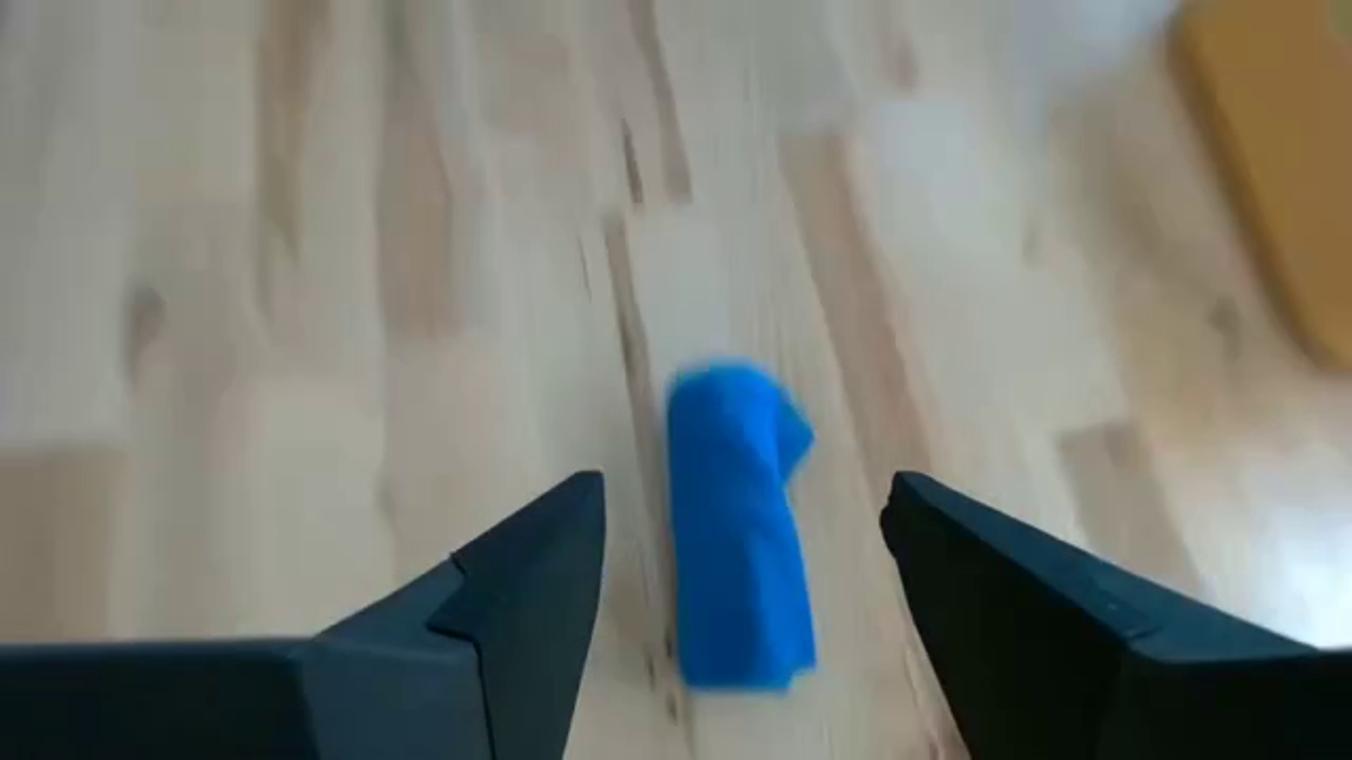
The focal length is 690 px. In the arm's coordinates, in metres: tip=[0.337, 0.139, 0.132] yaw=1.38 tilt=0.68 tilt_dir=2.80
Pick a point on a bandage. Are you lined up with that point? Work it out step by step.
Bandage: pixel (740, 530)
Spot straight below the gripper: (665, 556)
Offset right in the picture ~ 0.021 m
Offset up in the picture ~ 0.006 m
Picture right, in the arm's axes = (cos(yaw), sin(yaw)) = (cos(1.38), sin(1.38)) = (0.190, 0.982)
Picture up, in the arm's axes = (-sin(yaw), cos(yaw)) = (-0.982, 0.190)
Move = offset right * picture right + offset up * picture up = 0.021 * (0.190, 0.982) + 0.006 * (-0.982, 0.190) = (-0.002, 0.022) m
Target = tip + move = (0.337, 0.139) + (-0.002, 0.022) = (0.335, 0.161) m
Length of the move = sqrt((-0.002)**2 + 0.022**2) = 0.022 m
Lined up (within 0.02 m)? 0.022 >= 0.02, so no
